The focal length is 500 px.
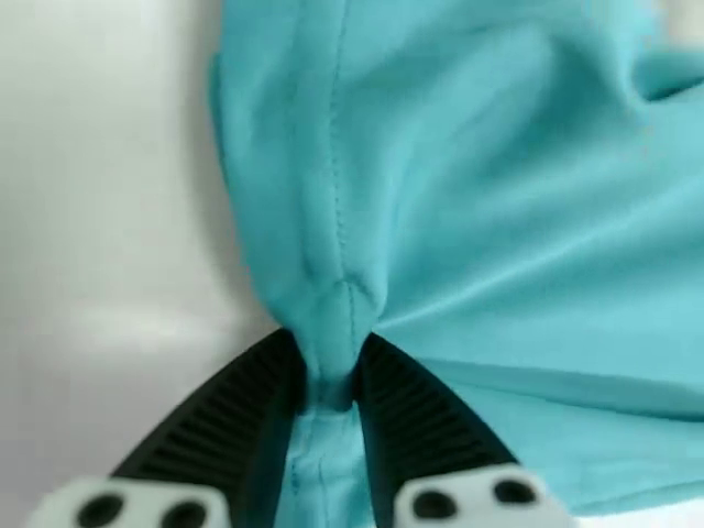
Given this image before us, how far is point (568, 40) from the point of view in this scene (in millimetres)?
107

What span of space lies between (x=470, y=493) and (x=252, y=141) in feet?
0.266

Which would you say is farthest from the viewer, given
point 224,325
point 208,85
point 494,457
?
point 224,325

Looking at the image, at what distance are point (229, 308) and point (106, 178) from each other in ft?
0.134

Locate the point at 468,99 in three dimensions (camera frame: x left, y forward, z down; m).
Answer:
(-0.026, 0.111, -0.037)

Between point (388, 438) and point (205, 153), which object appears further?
point (205, 153)

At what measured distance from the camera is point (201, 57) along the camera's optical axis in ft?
0.328

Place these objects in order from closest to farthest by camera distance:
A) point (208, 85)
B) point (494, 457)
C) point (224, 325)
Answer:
1. point (494, 457)
2. point (208, 85)
3. point (224, 325)

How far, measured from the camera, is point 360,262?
11.7cm

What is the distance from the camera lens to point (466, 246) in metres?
0.121

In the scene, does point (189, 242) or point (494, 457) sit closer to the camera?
point (494, 457)

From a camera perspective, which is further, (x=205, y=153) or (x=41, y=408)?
(x=41, y=408)

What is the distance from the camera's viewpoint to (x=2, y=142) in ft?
0.343

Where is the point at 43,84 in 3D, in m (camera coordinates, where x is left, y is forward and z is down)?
(0.062, 0.100, -0.036)

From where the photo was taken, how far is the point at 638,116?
4.42 inches

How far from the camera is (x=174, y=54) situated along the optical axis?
0.326ft

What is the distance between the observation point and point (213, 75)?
0.330ft

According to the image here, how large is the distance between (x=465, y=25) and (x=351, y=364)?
0.261ft

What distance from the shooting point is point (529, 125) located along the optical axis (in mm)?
115

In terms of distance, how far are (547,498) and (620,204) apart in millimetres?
77

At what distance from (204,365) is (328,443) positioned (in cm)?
3.9

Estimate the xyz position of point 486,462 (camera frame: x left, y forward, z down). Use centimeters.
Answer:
(-2.2, 8.1, 3.2)
